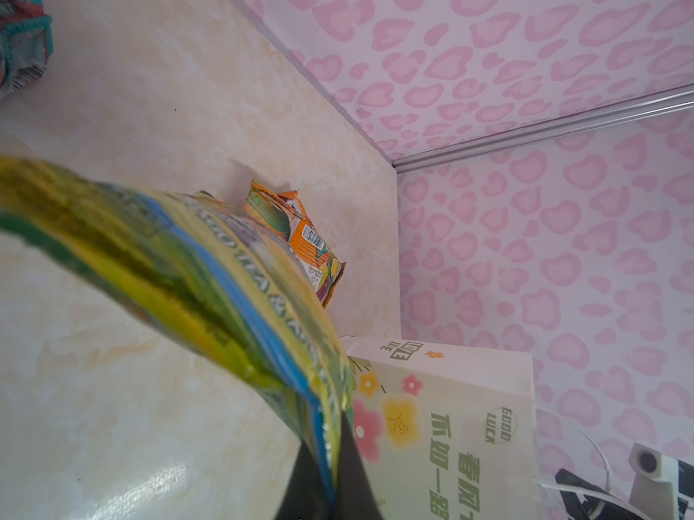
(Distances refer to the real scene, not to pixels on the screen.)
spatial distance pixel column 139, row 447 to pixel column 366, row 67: 55.1 cm.
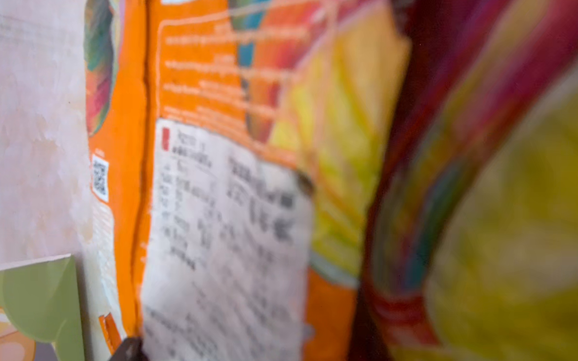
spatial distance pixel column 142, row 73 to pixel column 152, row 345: 6.4 cm.
